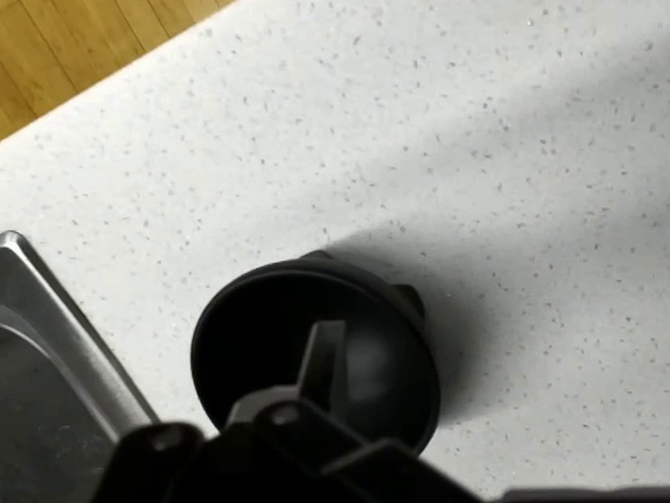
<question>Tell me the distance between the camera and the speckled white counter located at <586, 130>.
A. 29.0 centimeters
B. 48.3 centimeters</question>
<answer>A.</answer>
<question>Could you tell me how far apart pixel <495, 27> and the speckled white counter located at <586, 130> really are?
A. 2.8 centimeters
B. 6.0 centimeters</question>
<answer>B.</answer>
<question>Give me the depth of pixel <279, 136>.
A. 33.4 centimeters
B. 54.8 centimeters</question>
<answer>A.</answer>
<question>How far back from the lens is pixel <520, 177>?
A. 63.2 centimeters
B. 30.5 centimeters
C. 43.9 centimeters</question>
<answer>B.</answer>
